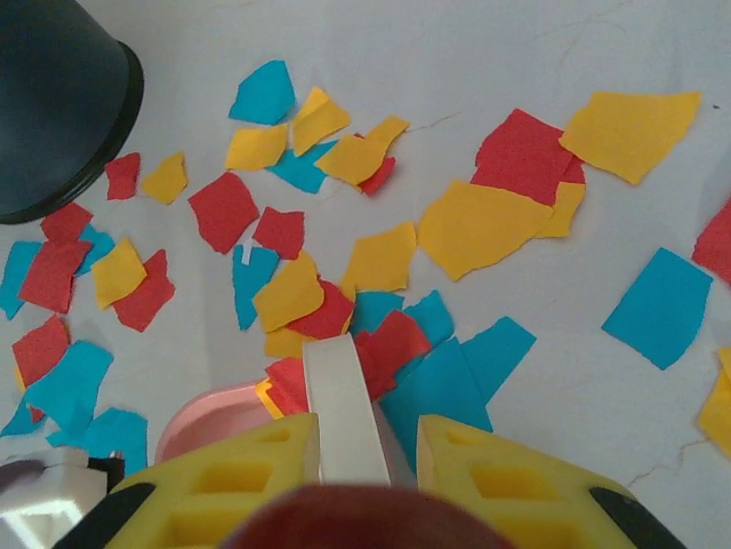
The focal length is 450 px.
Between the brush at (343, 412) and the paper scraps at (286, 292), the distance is 165 millimetres.
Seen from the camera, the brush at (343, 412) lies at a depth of 161 millimetres.
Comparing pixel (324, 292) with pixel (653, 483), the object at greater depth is pixel (324, 292).
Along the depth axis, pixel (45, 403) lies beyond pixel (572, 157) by 65 millimetres.
